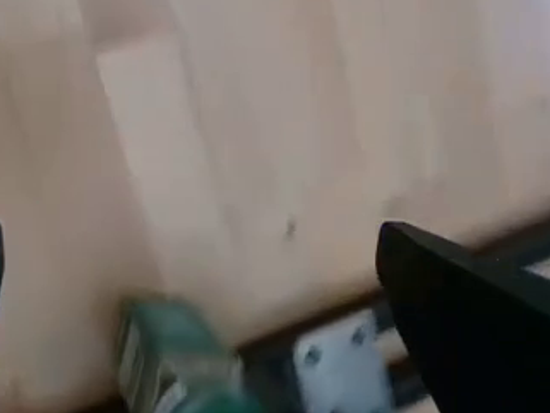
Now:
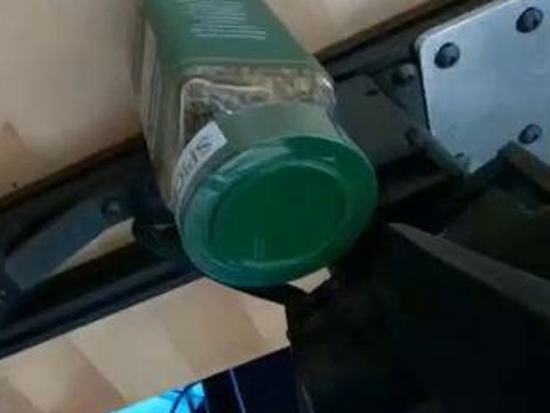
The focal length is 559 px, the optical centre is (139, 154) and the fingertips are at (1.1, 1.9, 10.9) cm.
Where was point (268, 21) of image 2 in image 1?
[202, 327]
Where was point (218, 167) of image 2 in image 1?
[180, 412]
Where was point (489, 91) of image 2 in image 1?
[341, 382]
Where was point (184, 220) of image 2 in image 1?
out of view
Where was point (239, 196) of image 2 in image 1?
out of view
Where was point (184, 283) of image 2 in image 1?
out of view
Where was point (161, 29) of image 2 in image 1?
[145, 329]
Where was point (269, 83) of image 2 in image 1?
[206, 366]
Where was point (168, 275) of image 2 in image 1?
out of view
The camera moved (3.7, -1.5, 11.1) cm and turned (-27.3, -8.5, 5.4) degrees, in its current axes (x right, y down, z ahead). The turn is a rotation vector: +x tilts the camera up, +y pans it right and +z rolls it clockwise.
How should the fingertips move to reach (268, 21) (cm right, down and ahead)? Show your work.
Match in image 1: (202, 327)
Lens distortion: small
Corrected for the turn = (202, 327) rotated by (27.3, 8.5, -5.4) degrees = (290, 45)
Disparity in y = 45 − 21 = 24 px
Pixels from centre = 45 − 154 = -109 px
Depth = (focal length × move down − pixels from centre × move ahead) ÷ disparity = (559 × (-1.5) − (-109) × 11.1) ÷ 24 = (-838.5 − (-1209.9)) ÷ 24 = 371.4 ÷ 24 = 15.5 cm
Right of the camera = (x − centre x) × depth ÷ focal length = (268 − 139) × 15.5 ÷ 559 = 3.6 cm
Down from the camera = (y − centre y) × depth ÷ focal length = (21 − 154) × 15.5 ÷ 559 = -3.7 cm
From the fingertips = (right, down, depth) − fingertips = (3.6, -3.7, 15.5) − (1.1, 1.9, 10.9) = (2.5, -5.6, 4.6) cm
If I closed now, would that point be between the fingertips? no
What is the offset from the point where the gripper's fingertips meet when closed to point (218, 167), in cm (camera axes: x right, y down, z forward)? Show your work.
Match in image 1: (180, 412)
Lens distortion: small
Corrected for the turn = (180, 412) rotated by (27.3, 8.5, -5.4) degrees = (269, 123)
Disparity in x = 269 − 218 = 51 px
Pixels from centre = 269 − 139 = 130 px
Depth = (focal length × move right − pixels from centre × move ahead) ÷ disparity = (559 × 3.7 − 130 × 11.1) ÷ 51 = (2068.3 − 1443) ÷ 51 = 625.3 ÷ 51 = 12.3 cm
Right of the camera = (x − centre x) × depth ÷ focal length = (218 − 139) × 12.3 ÷ 559 = 1.7 cm
Down from the camera = (y − centre y) × depth ÷ focal length = (167 − 154) × 12.3 ÷ 559 = 0.3 cm
From the fingertips = (right, down, depth) − fingertips = (1.7, 0.3, 12.3) − (1.1, 1.9, 10.9) = (0.6, -1.6, 1.4) cm
If I closed now, would that point be between the fingertips? no
